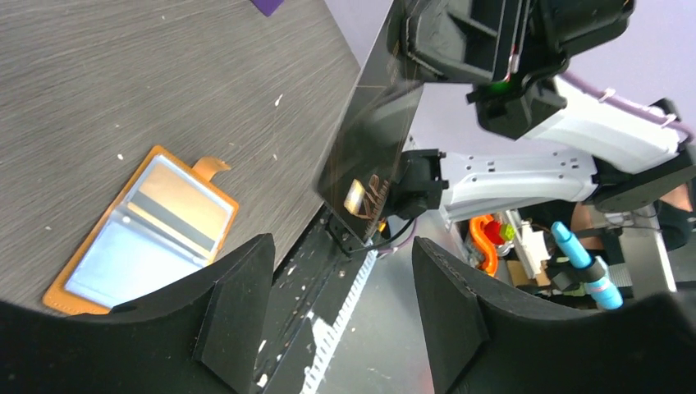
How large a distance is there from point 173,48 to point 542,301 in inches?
16.71

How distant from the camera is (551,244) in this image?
1376 millimetres

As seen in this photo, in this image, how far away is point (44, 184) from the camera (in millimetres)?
262

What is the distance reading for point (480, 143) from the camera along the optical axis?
0.775m

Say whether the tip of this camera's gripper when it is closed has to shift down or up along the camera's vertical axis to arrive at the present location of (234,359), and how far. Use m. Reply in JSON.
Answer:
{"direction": "down", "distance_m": 0.026}

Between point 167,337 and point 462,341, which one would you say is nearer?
point 167,337

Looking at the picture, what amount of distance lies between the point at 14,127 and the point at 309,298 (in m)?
0.325

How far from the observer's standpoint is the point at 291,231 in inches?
17.86

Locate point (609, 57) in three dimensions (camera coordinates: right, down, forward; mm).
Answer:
(453, -244, 608)

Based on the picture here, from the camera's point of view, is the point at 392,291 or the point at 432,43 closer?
the point at 432,43

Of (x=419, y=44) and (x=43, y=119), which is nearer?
(x=419, y=44)

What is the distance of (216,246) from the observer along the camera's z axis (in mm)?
353

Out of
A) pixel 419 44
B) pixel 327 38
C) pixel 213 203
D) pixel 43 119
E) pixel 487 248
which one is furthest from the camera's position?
pixel 487 248

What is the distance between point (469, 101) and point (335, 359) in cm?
34.7

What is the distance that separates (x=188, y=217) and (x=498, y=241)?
80.1cm

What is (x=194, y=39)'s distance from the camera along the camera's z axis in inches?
16.00

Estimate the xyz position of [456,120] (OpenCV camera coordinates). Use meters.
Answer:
(0.235, -0.168, 0.764)

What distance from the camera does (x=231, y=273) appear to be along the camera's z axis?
0.098m

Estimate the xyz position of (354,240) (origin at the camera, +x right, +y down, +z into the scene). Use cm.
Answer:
(0.9, 6.5, 54.1)

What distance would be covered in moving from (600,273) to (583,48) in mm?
598

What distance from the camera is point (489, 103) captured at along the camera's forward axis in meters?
0.306

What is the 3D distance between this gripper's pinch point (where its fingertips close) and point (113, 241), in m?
0.228

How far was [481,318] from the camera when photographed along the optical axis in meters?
0.072

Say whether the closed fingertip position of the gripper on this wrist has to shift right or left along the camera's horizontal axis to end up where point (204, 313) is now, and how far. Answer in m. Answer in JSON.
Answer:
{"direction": "left", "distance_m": 0.028}

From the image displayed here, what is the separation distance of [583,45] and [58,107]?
415mm

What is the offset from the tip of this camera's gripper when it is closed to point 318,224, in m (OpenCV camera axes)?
(-0.039, 0.019, 0.346)

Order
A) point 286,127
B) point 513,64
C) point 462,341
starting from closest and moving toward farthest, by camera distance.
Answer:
point 462,341 → point 513,64 → point 286,127
